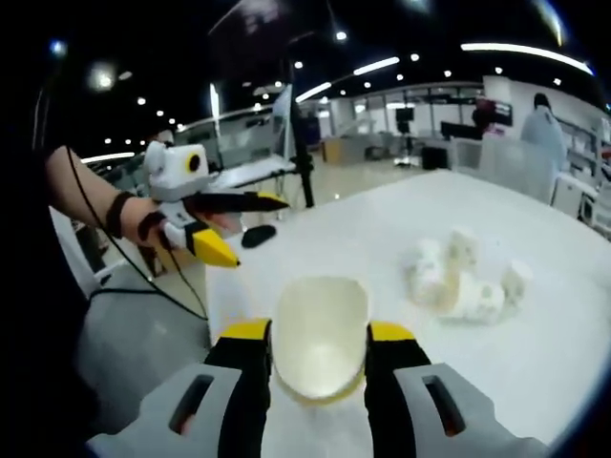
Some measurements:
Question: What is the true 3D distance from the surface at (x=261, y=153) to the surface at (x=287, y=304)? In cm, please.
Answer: 611.0 cm

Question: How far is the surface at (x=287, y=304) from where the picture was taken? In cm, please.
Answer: 11.4 cm

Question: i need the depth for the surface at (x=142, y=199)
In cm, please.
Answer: 21.4 cm

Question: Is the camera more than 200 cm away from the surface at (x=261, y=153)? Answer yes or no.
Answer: Yes

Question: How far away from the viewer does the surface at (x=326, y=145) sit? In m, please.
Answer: 5.034 m

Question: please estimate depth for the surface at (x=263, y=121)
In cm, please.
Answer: 519.8 cm

